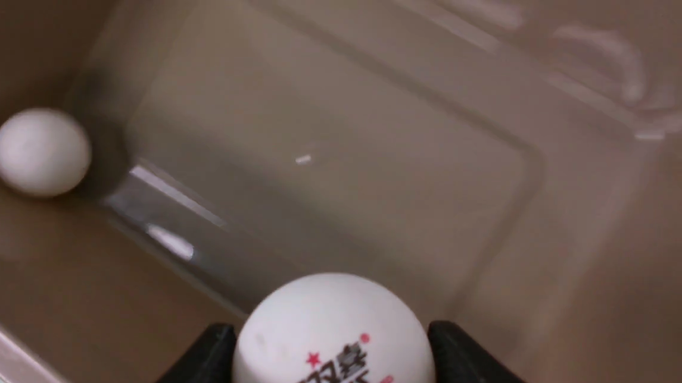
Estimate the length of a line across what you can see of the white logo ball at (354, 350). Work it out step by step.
Physical size ≈ 3.7 cm
Opposite edges: (234, 350), (430, 350)
Size in the image = 430 − 234 = 196 px
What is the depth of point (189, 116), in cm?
25.6
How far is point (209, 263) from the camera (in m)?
0.251
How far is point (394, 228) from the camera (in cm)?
23.4
